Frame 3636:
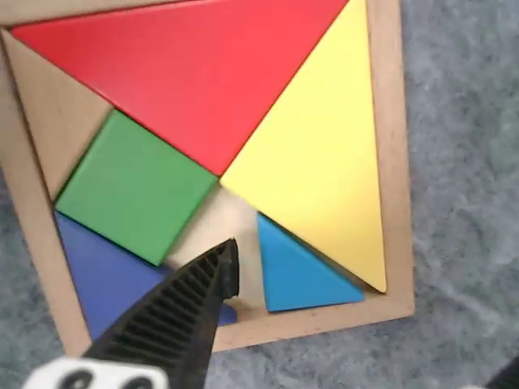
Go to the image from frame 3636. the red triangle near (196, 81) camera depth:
11.7 cm.
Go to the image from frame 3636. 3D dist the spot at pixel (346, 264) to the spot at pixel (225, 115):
6.7 cm.
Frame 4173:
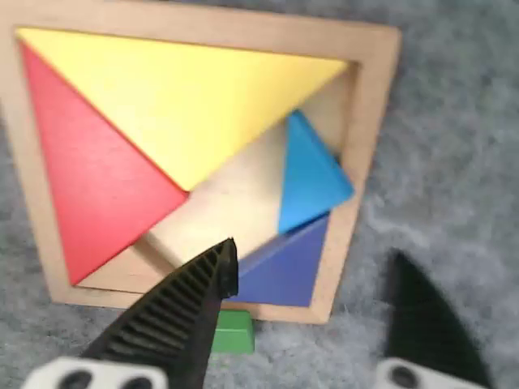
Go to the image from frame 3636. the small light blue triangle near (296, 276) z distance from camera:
12.9 cm.
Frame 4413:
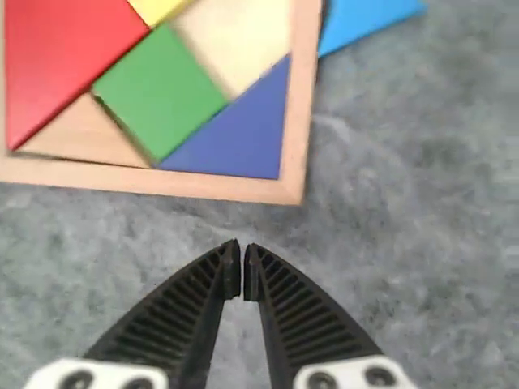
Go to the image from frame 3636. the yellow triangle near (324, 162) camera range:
12.5 cm.
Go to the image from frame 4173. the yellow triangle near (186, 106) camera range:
13.3 cm.
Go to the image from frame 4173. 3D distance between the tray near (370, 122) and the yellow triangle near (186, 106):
6.6 cm.
